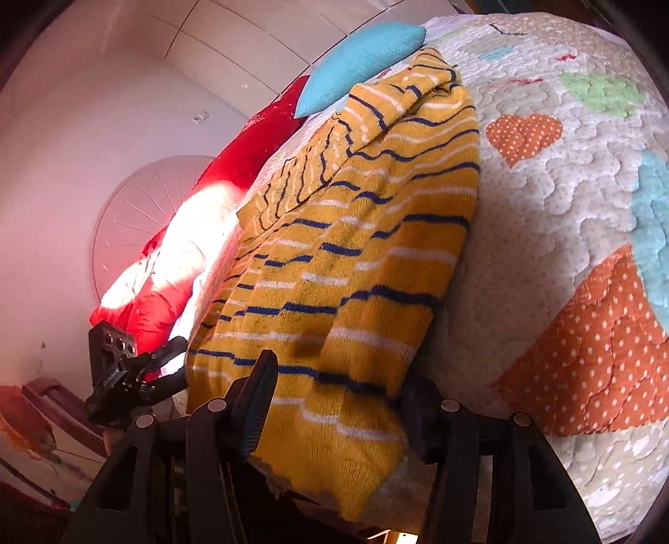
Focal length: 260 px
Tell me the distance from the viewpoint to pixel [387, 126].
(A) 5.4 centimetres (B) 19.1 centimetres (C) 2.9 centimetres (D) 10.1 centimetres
(B)
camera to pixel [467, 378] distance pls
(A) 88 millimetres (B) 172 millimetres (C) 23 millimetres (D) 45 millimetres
(A)
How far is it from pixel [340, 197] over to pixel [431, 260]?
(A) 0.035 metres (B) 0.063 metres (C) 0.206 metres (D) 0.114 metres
(D)
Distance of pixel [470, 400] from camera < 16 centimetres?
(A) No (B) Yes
(B)
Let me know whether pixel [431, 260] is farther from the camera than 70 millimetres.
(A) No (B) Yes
(B)
